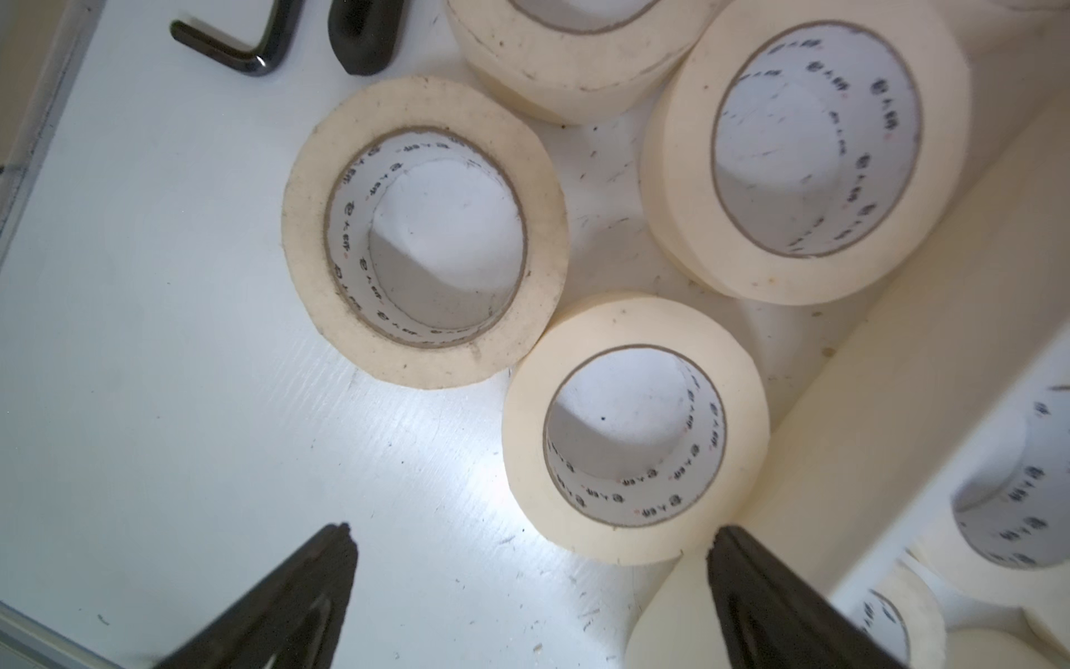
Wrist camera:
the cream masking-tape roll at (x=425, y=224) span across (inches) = 4
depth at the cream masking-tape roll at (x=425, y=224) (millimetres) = 184
